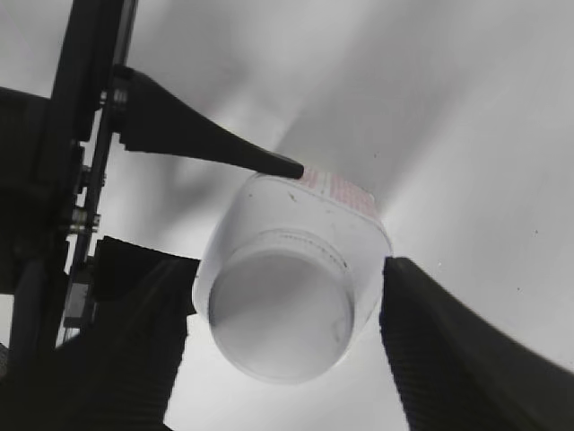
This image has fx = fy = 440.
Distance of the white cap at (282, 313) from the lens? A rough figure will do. Approx. 0.12 meters.
